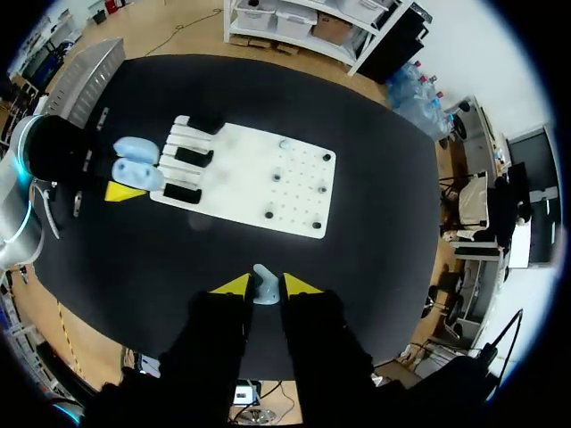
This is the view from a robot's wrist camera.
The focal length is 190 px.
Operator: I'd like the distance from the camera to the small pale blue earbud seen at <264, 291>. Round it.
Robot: 10 centimetres
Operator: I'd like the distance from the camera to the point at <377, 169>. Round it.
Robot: 35 centimetres
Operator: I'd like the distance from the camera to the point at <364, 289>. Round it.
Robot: 32 centimetres
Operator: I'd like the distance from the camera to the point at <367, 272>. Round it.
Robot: 32 centimetres
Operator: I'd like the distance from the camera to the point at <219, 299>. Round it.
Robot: 8 centimetres
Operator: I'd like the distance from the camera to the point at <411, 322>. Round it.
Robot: 34 centimetres
